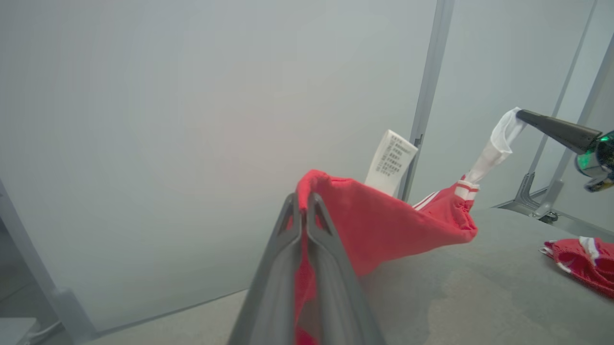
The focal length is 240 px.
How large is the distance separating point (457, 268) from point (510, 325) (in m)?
0.089

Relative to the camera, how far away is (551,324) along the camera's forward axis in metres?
0.267

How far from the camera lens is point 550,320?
0.273 metres

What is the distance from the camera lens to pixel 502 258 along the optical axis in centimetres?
36.9

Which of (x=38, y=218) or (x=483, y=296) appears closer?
(x=483, y=296)

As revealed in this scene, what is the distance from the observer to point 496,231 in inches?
17.39

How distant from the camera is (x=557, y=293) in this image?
0.311 meters

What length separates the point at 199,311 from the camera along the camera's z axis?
10.76 inches

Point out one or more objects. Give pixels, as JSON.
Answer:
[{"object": "garment", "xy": [394, 225]}]

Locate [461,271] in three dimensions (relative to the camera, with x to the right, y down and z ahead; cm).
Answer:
(22.4, 14.9, 33.6)

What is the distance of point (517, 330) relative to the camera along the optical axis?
25.9 cm

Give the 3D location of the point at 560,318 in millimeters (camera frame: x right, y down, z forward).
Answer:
(321, 188, 276)

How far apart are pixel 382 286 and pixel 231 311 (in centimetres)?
18.9

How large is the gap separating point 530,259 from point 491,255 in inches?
2.54

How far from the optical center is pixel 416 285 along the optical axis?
0.310 meters

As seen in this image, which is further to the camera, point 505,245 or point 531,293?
point 505,245

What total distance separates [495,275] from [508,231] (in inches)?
6.32

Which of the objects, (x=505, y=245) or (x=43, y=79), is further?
(x=505, y=245)
